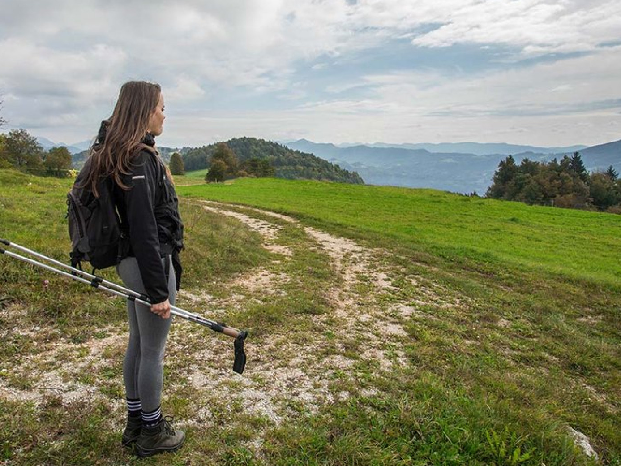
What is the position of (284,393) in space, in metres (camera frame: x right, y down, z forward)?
(-0.33, 1.90, 4.41)

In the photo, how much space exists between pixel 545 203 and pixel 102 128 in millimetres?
84476

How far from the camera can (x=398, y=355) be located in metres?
5.89

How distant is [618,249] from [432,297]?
1541 centimetres

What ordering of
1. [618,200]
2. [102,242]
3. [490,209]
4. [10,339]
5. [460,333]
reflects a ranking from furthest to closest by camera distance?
[618,200]
[490,209]
[460,333]
[10,339]
[102,242]

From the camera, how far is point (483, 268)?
13.2m

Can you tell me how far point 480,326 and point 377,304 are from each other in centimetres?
199

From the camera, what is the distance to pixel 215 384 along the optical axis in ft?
14.3

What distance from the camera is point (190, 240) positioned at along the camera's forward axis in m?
10.3

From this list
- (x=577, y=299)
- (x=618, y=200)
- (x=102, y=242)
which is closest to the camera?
(x=102, y=242)

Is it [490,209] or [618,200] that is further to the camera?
[618,200]

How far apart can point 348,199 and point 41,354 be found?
102ft

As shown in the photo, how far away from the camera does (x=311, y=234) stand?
17190 mm

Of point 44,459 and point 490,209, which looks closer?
point 44,459

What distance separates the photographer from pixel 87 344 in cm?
476

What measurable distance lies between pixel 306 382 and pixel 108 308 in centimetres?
347

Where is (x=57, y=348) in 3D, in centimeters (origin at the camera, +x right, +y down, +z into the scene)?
(-331, 151, 451)

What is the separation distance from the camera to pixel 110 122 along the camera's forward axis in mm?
2691

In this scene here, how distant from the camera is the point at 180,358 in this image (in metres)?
4.84

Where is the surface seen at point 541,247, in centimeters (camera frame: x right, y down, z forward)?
(1055, 66, 1886)

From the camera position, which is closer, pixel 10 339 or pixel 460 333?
pixel 10 339

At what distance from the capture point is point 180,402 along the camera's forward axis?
12.7 feet

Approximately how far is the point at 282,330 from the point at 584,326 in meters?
6.99
